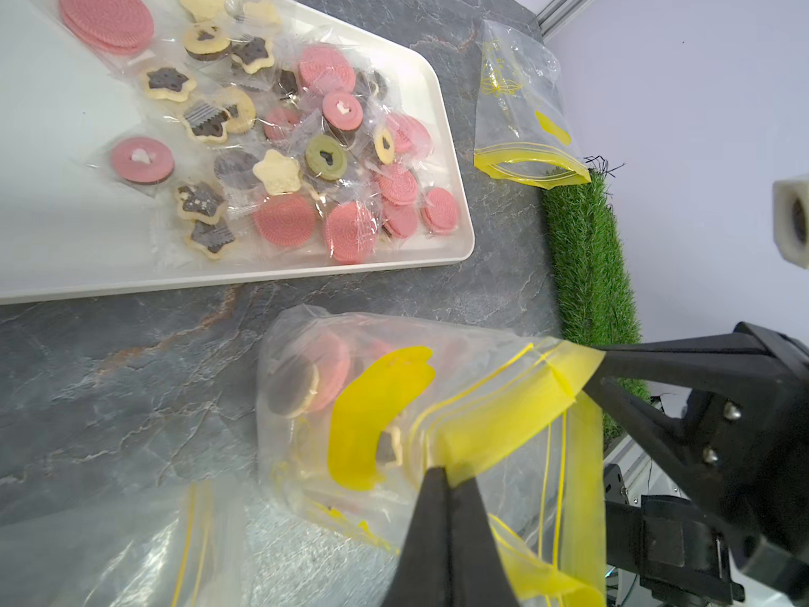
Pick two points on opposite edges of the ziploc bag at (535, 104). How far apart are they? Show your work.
Real span ≈ 20.7 cm
Edges: (530, 184), (539, 42)
Span in pixels = √((539 − 530)² + (184 − 42)²) = 142 px
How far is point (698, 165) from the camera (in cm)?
58.0
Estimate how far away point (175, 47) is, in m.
0.238
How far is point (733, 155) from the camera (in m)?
0.548
